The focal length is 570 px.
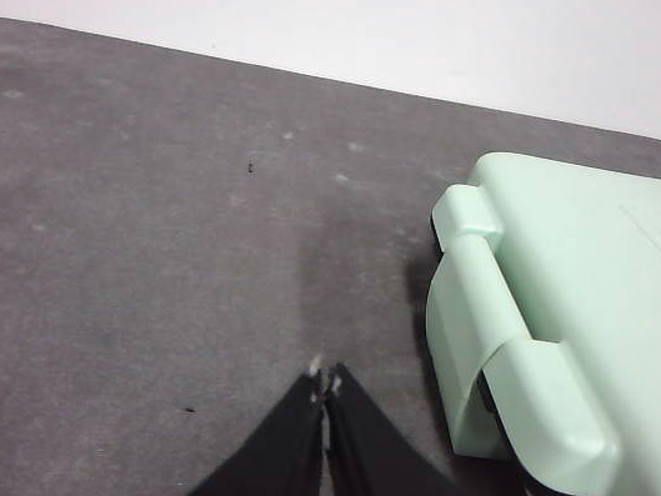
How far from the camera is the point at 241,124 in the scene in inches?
20.63

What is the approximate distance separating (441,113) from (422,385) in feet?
1.464

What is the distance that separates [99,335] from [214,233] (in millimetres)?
112

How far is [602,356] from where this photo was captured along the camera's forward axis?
201 millimetres

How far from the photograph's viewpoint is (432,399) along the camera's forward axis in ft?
0.937

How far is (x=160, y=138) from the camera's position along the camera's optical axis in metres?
0.465

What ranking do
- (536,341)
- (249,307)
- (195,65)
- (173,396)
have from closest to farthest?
1. (536,341)
2. (173,396)
3. (249,307)
4. (195,65)

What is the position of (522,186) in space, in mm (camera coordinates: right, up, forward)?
(104, 33, 308)

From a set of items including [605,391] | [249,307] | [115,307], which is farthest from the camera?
[249,307]

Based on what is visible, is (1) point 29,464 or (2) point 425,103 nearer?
(1) point 29,464

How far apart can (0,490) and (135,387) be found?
0.210 ft

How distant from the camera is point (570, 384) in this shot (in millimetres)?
196

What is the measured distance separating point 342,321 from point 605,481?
167 millimetres

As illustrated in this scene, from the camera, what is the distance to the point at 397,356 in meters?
0.306

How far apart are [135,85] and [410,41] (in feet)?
1.042

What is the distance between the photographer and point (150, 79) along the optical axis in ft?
1.876

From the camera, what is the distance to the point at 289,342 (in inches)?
11.78

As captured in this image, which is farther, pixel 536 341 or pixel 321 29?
pixel 321 29

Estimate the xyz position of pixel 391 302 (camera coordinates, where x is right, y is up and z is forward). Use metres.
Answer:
(0.037, -0.033, 0.344)

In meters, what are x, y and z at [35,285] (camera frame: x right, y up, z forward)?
(-0.154, -0.020, 0.296)

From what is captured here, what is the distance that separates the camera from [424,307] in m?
0.346

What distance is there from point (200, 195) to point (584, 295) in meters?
0.267

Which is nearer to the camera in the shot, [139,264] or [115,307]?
[115,307]
